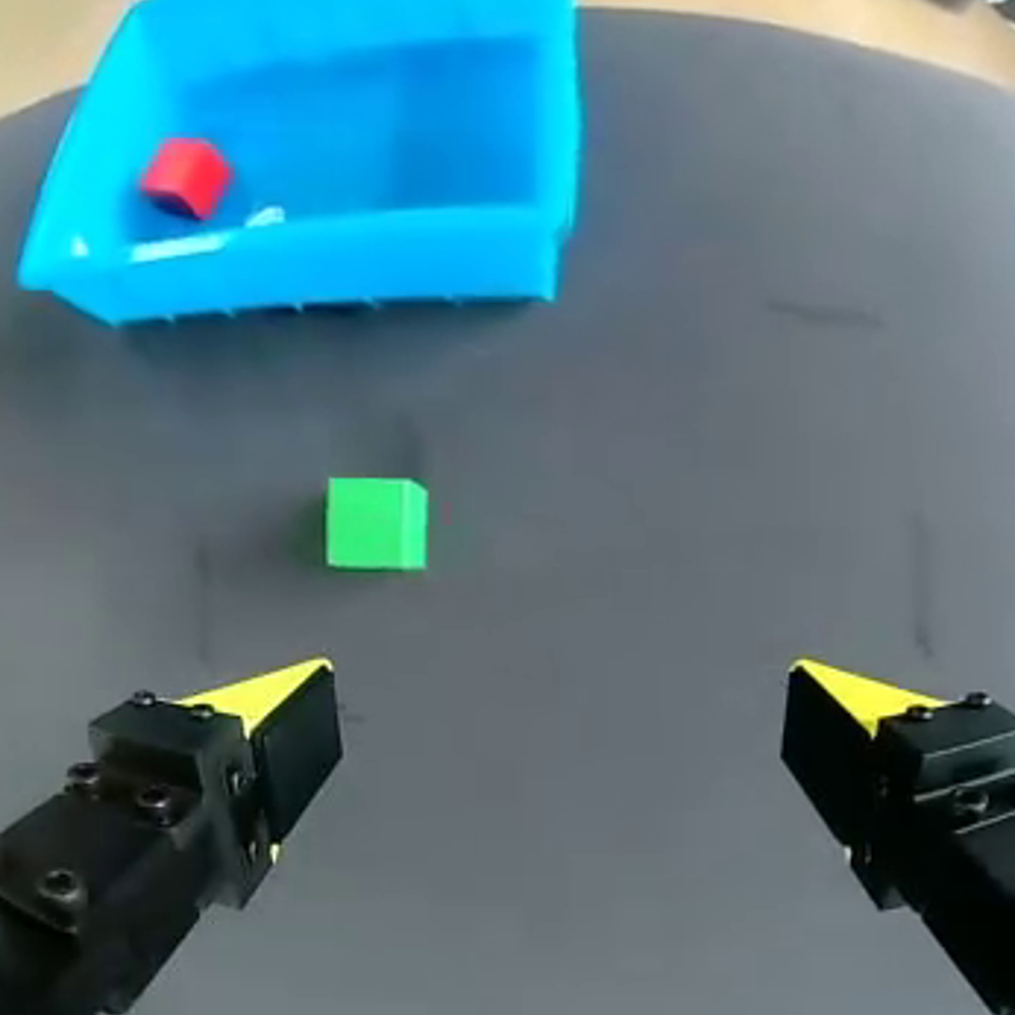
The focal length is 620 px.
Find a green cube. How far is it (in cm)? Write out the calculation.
Location: (376, 514)
Opposite edges: (376, 479), (376, 567)
Size in the image = 567 − 479 = 88 px
Physical size ≈ 3.0 cm
Distance from the camera = focal length × physical size ÷ size in the image = 620 × 3.0 ÷ 88 = 21.1 cm
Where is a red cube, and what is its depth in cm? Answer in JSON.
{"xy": [189, 177], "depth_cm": 21.9}
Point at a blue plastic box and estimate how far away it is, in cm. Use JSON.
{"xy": [385, 80], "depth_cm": 25.9}
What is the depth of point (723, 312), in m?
0.246
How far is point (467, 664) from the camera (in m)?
0.221
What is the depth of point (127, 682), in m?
0.208
